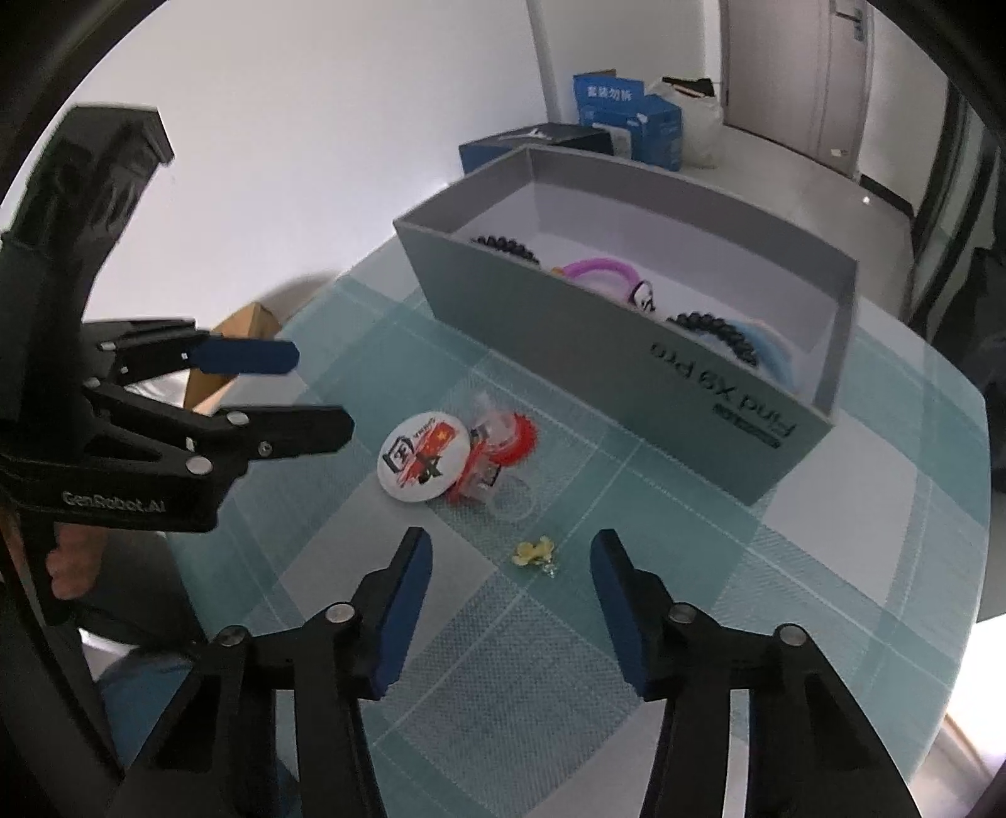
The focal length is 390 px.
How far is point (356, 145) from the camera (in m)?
0.66
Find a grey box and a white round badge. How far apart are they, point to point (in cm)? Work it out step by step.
Grey box: pixel (714, 253), depth ≈ 15.4 cm
White round badge: pixel (420, 461), depth ≈ 15.3 cm
Difference in the image plane ≈ 16.6 cm
Depth difference = 15.4 - 15.3 = 0.1 cm
Total distance = √(difference in the image plane² + depth difference²) = √(16.6² + 0.1²) = 16.6 cm
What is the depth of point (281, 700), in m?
0.11
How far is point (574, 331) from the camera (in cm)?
12.5
